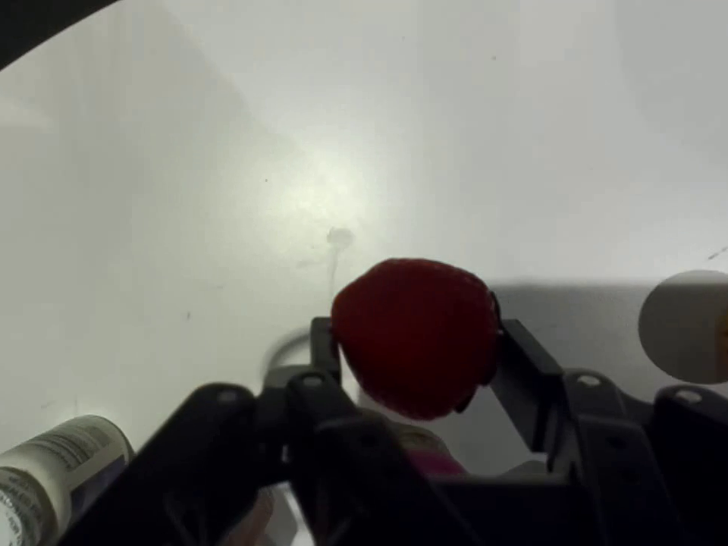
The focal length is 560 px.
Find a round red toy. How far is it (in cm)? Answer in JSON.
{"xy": [412, 334], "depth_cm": 14.5}
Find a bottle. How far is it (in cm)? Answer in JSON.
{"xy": [64, 463], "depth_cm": 25.1}
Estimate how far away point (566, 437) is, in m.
0.11
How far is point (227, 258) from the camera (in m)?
0.29
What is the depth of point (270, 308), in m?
0.29
